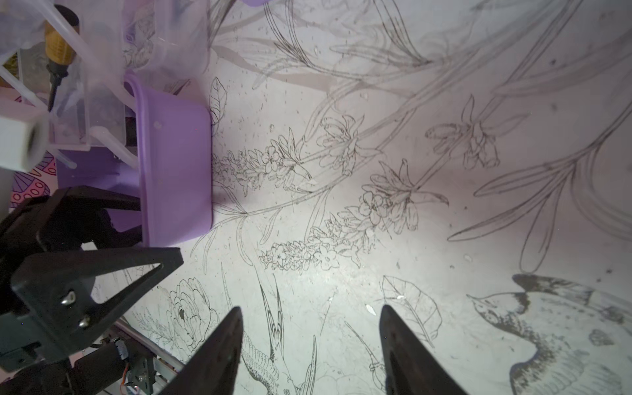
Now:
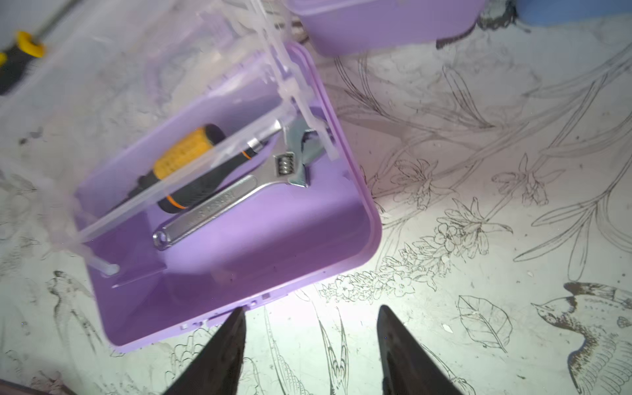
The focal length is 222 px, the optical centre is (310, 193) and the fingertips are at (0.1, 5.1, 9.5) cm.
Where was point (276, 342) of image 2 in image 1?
[230, 299]
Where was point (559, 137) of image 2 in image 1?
[523, 65]
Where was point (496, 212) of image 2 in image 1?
[429, 177]
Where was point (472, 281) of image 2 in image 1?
[398, 260]
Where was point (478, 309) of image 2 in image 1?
[403, 294]
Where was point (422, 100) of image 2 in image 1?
[348, 40]
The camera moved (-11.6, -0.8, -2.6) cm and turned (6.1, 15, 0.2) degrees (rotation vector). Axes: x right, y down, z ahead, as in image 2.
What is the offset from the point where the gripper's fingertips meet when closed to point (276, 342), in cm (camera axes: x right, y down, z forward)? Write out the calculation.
Same point in image 1: (230, 299)
Lens distortion: small
With the camera's turn undone = (230, 299) rotated by (-6.1, -15, -0.2) degrees = (148, 350)
Parallax in x = 148 - 276 = -128 px
Pixels from centre = 148 - 310 = -162 px
Depth = (focal length × move right - pixels from centre × move ahead) / parallax = (222 × (-11.6) - (-162) × (-2.6)) / (-128) = (-2575.2 - 421.2) / (-128) = -2996.4 / (-128) = 23.4 cm
Right of the camera ≈ -3.6 cm
Down from the camera ≈ 14.6 cm
Offset = (right, down, depth) - fingertips = (-3.6, 14.6, 23.4) - (0.1, 5.1, 9.5) = (-3.7, 9.5, 13.9) cm
If I closed now, would that point be between the fingertips? no
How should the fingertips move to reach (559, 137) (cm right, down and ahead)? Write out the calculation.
Same point in image 1: (523, 65)
Lens distortion: small
With the camera's turn undone = (523, 65) rotated by (-6.1, -15, -0.2) degrees = (425, 113)
Parallax in x = 425 - 559 = -134 px
Pixels from centre = 425 - 310 = 115 px
Depth = (focal length × move right - pixels from centre × move ahead) / parallax = (222 × (-11.6) - 115 × (-2.6)) / (-134) = (-2575.2 - (-299)) / (-134) = -2276.2 / (-134) = 17.0 cm
Right of the camera ≈ 19.1 cm
Down from the camera ≈ -4.0 cm
Offset = (right, down, depth) - fingertips = (19.1, -4.0, 17.0) - (0.1, 5.1, 9.5) = (19.0, -9.1, 7.5) cm
If I closed now, would that point be between the fingertips? no
